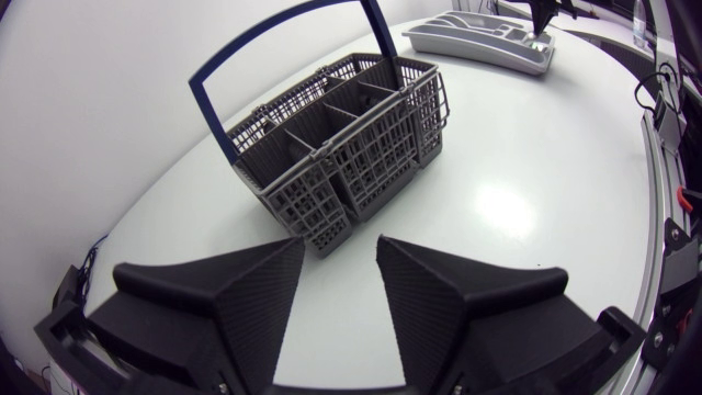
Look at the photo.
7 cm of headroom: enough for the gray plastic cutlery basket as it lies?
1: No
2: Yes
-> 1
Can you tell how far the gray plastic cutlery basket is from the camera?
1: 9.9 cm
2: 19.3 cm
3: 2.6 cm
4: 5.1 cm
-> 2
